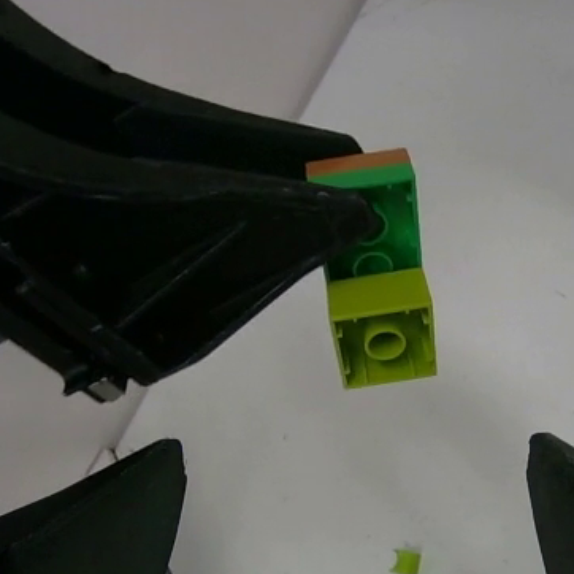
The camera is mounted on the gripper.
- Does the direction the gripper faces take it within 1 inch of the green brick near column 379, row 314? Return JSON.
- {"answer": true}
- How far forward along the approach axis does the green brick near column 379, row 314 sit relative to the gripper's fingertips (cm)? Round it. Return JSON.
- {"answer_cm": 6}
